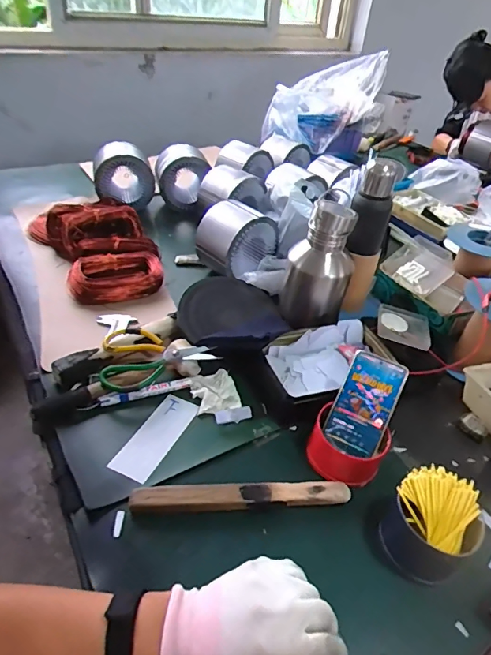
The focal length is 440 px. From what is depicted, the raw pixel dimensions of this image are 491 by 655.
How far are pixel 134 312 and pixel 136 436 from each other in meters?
0.321

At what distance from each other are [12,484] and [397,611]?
55.18 inches

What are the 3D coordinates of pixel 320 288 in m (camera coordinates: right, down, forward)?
(0.136, -0.071, 0.802)

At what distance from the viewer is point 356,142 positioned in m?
1.493

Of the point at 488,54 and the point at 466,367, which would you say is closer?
the point at 466,367

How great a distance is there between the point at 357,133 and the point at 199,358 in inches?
43.59

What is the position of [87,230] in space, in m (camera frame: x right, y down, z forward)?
(-0.373, -0.228, 1.034)

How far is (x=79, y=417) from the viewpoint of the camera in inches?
25.71

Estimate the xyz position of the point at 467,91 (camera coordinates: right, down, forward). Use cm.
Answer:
(81.0, -85.9, 159.9)

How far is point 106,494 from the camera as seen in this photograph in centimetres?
55.8

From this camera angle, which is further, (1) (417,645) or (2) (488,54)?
(2) (488,54)

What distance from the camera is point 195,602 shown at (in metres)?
0.361

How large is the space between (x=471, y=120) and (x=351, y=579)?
1767 mm

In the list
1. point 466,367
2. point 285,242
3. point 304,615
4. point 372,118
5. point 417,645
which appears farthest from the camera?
point 372,118

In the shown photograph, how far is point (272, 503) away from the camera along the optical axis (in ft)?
1.845

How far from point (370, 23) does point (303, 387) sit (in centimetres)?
221.8

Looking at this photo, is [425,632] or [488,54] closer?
[425,632]

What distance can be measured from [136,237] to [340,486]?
74.1 cm

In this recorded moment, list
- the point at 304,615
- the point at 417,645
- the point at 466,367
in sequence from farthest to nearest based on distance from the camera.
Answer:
the point at 466,367 > the point at 417,645 > the point at 304,615

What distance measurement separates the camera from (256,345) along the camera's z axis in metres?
0.691

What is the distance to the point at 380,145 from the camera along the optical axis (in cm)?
188.6

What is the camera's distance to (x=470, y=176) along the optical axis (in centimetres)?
137.0

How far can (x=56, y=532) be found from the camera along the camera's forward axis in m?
1.291
